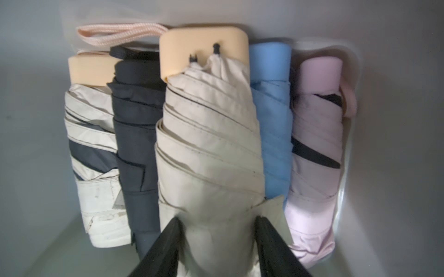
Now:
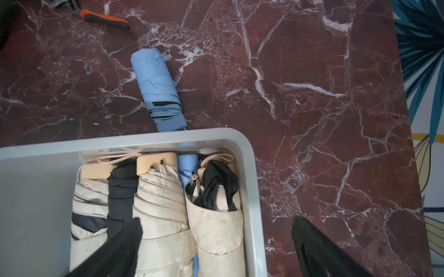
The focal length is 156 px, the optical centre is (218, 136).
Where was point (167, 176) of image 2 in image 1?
[229, 88]
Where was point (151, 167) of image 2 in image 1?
[192, 61]
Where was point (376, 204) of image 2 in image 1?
out of view
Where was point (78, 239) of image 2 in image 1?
[82, 179]
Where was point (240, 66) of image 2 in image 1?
out of view
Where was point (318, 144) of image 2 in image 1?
out of view
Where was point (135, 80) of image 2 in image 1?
out of view
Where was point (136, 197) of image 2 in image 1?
[160, 130]
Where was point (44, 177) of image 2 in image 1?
out of view
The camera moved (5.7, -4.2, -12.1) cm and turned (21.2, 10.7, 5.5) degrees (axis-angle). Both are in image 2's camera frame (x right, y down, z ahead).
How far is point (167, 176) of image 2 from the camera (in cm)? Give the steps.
In image 1: (229, 88)
Lens distortion: small
Without the rotation = (229, 88) rotated by (-21.2, -10.7, -5.5) degrees = (198, 148)
Shift in x = 198 - 167 = 31 px
Pixels from centre = 198 - 218 = -20 px
Depth = (focal length × move right - pixels from centre × move ahead) / shift = (156 × 5.7 - (-20) × (-12.1)) / 31 = (889.2 - 242) / 31 = 647.2 / 31 = 20.9 cm
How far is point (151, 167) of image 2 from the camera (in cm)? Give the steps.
In image 1: (192, 61)
Lens distortion: small, but non-square pixels can throw off triangulation
Depth ≈ 20.5 cm
